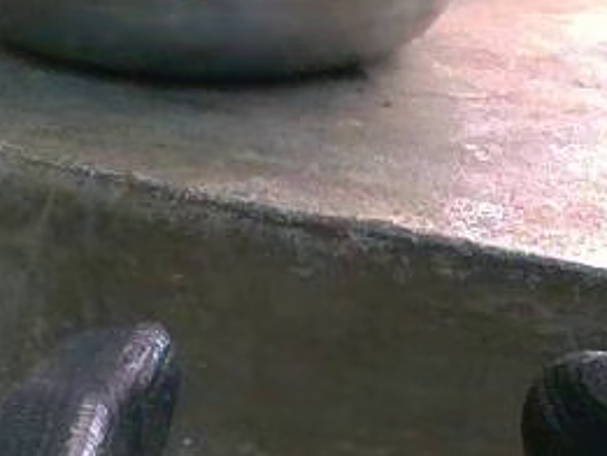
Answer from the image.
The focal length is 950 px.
| point (x=517, y=131) minus point (x=550, y=333) depth (inches) | 2.2 |
| depth at point (x=19, y=63) (inches) | 9.6 |
| depth of point (x=73, y=45) (inches) | 9.2 |
| point (x=550, y=333) → point (x=580, y=343) length (inches) | 0.2 |
